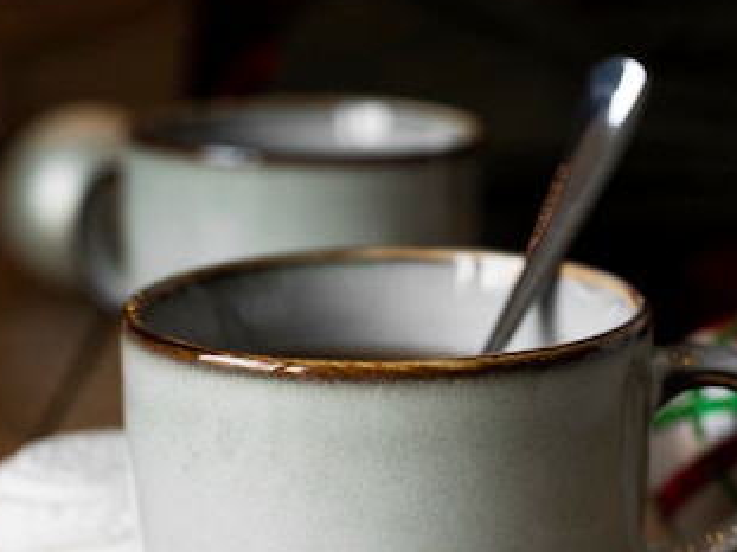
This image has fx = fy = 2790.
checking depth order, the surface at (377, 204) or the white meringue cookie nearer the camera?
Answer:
white meringue cookie
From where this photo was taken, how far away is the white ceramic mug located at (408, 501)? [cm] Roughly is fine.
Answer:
45
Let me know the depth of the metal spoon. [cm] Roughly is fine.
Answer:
52
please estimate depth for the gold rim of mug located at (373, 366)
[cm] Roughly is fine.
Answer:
45
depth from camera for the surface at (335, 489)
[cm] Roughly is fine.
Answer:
45
